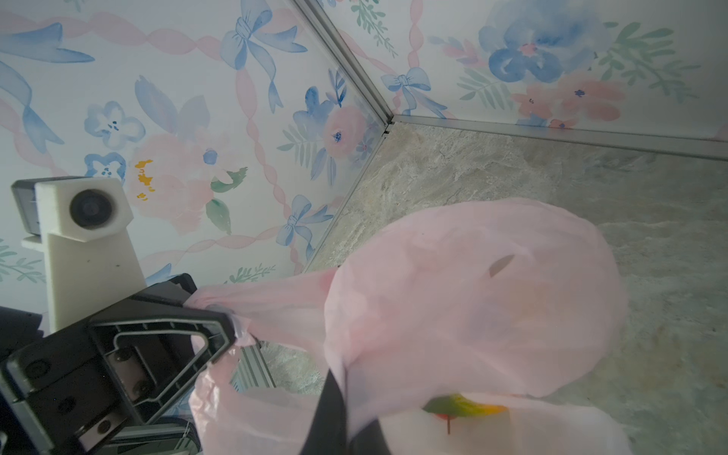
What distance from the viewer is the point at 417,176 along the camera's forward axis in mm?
586

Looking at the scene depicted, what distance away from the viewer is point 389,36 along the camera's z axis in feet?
1.664

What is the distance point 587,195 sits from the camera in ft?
1.226

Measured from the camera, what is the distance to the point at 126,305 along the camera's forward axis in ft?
0.488

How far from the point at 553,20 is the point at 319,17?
1.442 ft

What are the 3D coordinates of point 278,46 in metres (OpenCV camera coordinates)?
(-0.141, -0.367, 0.552)

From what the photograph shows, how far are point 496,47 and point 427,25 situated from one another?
0.121m

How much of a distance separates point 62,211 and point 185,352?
100 millimetres

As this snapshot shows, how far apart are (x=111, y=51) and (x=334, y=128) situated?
44.7 centimetres

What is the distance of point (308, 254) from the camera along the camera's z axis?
2.572 ft

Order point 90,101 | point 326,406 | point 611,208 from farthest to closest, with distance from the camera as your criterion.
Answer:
1. point 90,101
2. point 611,208
3. point 326,406

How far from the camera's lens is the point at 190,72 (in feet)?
1.563

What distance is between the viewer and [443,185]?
535 millimetres

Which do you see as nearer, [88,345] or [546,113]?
[88,345]

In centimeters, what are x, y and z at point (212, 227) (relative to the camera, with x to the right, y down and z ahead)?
(-30.2, 0.0, 58.8)

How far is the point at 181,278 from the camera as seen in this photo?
0.206 m

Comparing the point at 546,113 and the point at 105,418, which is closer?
the point at 105,418

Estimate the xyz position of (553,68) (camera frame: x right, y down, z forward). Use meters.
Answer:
(0.306, -0.217, 0.372)

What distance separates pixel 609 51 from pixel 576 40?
39 millimetres

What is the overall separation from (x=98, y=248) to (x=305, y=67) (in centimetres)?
57.3

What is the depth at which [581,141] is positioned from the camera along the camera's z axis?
1.354ft

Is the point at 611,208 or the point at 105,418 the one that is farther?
the point at 611,208

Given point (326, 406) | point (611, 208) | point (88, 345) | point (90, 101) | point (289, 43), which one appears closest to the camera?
point (326, 406)
